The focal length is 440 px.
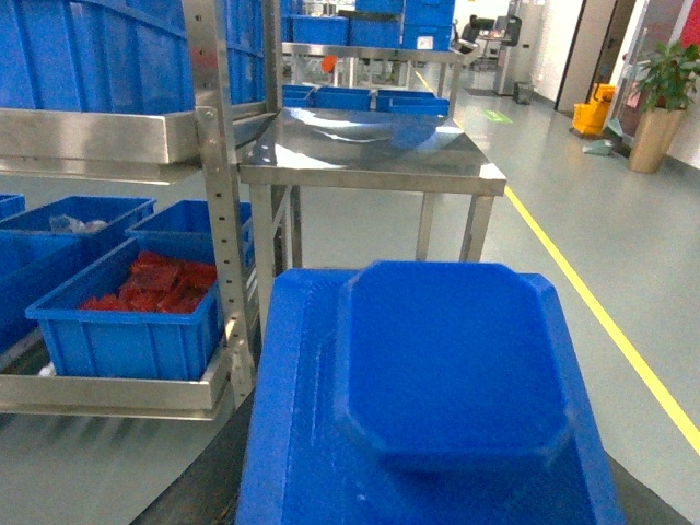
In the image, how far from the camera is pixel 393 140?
1.135 m

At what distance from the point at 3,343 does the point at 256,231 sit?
0.655 metres

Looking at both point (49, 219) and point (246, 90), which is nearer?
point (246, 90)

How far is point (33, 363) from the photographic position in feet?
3.332

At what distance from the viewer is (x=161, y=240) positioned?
1321 millimetres

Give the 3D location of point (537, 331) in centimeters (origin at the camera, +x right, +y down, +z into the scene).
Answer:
(2.6, 0.9, 6.5)

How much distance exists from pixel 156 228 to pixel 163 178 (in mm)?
906

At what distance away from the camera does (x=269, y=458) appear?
0.216 feet

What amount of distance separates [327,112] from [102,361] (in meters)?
0.961

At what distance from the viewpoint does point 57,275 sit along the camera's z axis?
1186mm

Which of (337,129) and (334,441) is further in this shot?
(337,129)

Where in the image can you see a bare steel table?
[372,148]

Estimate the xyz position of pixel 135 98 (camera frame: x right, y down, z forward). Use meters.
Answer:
(-0.381, -0.295, 0.743)

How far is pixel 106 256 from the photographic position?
46.04 inches

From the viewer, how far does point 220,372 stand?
40.20 inches

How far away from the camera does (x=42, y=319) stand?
89.9cm

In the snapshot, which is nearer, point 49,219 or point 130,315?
point 130,315

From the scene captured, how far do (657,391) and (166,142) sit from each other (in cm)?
170.8
